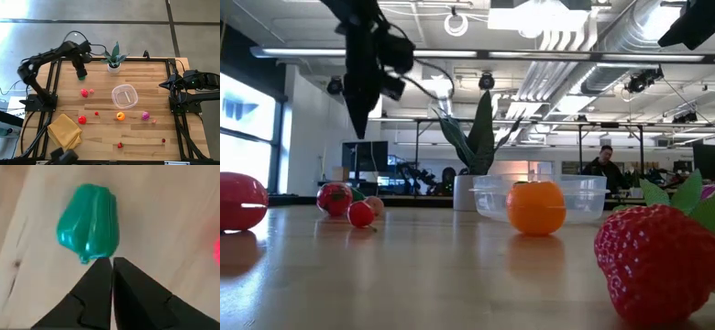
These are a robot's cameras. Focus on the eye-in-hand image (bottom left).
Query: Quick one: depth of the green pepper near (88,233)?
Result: Estimated at 8.1 inches.
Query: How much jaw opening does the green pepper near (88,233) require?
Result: Around 1.8 inches across.
